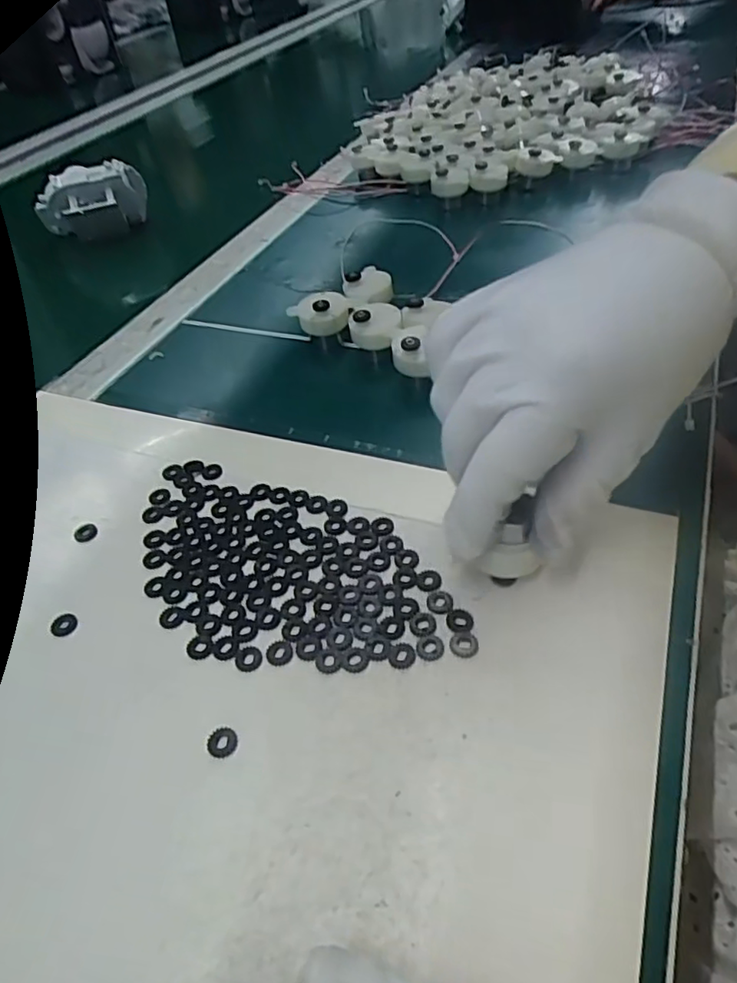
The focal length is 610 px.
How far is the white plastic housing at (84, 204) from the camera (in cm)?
55.5
